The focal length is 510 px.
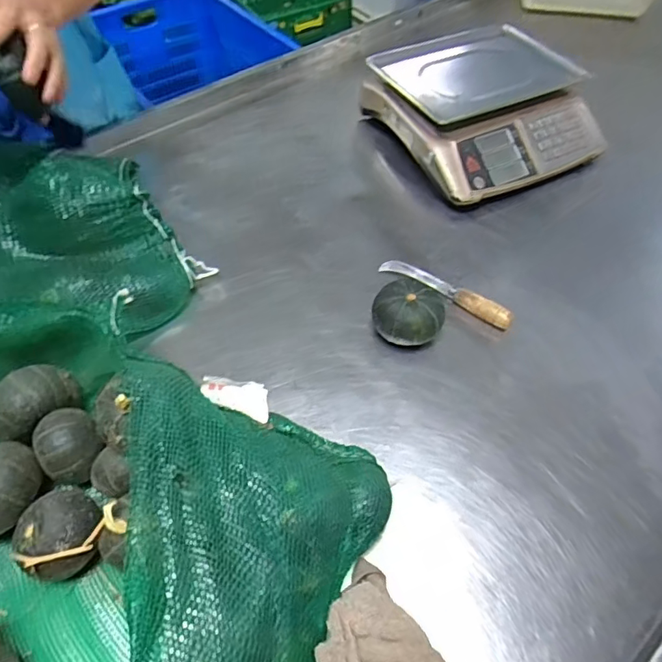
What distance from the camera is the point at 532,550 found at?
54.1cm

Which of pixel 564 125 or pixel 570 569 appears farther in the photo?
pixel 564 125

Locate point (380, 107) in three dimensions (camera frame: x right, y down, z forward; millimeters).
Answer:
(88, -398, 910)

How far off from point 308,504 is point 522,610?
25.5 cm

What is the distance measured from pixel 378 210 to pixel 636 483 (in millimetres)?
540

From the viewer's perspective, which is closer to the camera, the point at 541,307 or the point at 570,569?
the point at 570,569

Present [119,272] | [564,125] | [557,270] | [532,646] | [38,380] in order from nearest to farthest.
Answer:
[532,646] → [38,380] → [119,272] → [557,270] → [564,125]

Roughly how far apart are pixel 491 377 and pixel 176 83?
1333 millimetres

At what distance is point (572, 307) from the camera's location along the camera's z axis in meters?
0.734

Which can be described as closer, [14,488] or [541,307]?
[14,488]

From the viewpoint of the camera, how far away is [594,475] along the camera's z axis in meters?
0.592

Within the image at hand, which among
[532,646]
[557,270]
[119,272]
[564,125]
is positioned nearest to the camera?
[532,646]

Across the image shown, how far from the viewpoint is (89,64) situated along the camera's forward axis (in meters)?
0.851

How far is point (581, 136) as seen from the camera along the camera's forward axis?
0.876 meters

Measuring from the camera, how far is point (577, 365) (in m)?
0.676

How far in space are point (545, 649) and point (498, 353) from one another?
34.3 centimetres

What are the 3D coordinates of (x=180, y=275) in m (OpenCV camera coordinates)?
(-0.212, -0.078, 0.720)

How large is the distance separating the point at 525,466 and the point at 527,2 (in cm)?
113.4

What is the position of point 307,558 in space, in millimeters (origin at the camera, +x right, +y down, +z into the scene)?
(-20, 193, 433)

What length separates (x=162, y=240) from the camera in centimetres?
72.0

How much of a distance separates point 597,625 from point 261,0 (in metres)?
2.432

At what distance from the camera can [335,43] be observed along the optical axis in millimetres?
1116

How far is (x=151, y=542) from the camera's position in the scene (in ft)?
1.330
